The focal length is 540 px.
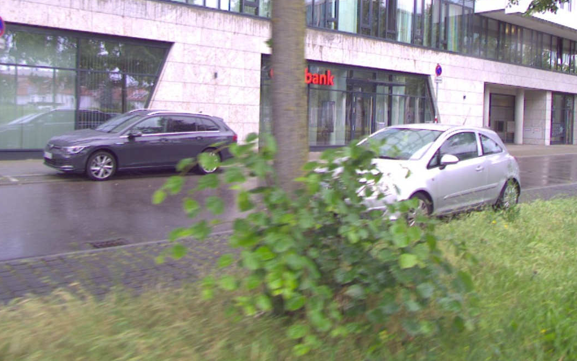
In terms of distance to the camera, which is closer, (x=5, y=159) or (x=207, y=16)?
(x=5, y=159)

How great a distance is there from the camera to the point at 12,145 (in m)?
14.7

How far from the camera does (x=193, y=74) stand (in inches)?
690

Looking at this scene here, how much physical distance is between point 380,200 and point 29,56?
12.0m

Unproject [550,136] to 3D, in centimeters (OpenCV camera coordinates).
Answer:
(1680, -273, 3489)

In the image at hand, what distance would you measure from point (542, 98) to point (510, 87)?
216 cm

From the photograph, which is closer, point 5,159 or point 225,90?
point 5,159

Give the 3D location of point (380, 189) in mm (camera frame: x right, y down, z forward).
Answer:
(1166, 108, 6990)

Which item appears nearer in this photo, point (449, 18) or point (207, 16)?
point (207, 16)

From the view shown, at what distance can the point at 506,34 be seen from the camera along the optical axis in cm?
3028

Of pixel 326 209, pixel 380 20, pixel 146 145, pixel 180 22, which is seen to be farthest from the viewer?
pixel 380 20

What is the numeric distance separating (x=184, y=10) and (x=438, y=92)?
14.1 m

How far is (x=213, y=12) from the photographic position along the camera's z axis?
17750 mm

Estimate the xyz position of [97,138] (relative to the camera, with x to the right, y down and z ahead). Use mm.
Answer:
(-4046, -858, 11524)

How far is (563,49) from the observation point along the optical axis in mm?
35174

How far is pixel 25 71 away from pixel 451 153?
12.3 meters

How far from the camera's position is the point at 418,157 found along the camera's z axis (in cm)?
750

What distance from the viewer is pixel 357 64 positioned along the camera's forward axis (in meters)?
22.5

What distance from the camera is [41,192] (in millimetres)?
9822

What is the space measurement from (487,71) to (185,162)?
28.8 m

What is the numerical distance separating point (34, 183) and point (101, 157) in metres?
1.40

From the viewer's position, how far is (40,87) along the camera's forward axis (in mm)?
15131

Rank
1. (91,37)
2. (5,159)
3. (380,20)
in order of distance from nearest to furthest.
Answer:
(5,159) < (91,37) < (380,20)
